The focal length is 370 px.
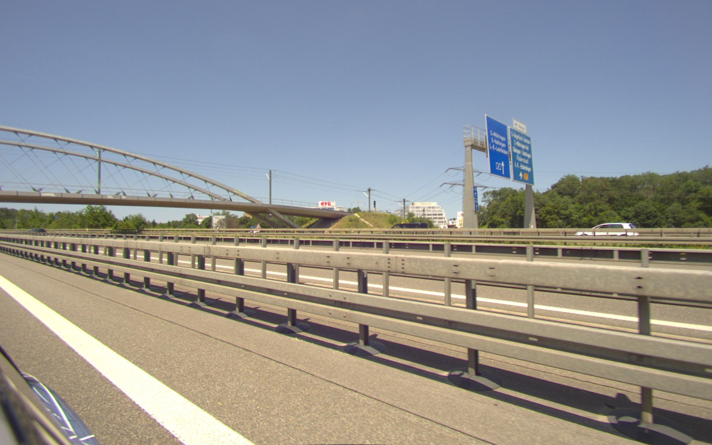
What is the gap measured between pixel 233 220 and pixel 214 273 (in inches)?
1575

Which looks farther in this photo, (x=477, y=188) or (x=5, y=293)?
(x=477, y=188)

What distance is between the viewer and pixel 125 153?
55.3 meters

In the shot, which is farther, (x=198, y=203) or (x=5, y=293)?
(x=198, y=203)

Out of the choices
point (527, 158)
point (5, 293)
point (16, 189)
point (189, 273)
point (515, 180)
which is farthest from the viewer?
point (16, 189)

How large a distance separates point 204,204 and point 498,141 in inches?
1907

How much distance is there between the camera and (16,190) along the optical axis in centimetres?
4719

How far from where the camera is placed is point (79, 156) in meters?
59.7

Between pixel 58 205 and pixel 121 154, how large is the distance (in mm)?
13504

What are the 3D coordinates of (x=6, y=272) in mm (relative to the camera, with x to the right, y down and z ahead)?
(-12135, 1752, 13039)

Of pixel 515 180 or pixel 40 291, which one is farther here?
pixel 515 180

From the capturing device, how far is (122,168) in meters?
55.5

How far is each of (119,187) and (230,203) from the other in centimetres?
2250

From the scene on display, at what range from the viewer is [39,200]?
48908 mm

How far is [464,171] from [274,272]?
20.3 m

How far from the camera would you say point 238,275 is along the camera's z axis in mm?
11668

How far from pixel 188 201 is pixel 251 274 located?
5392cm

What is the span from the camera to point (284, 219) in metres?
73.0

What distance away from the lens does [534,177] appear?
36.0 metres

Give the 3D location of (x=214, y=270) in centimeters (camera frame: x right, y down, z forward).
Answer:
(-481, 171, 1313)

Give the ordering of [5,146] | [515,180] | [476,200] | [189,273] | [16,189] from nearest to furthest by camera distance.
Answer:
[189,273] < [476,200] < [515,180] < [16,189] < [5,146]

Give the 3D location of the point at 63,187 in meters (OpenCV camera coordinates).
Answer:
(-38.94, -4.46, 50.29)

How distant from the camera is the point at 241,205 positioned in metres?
66.2
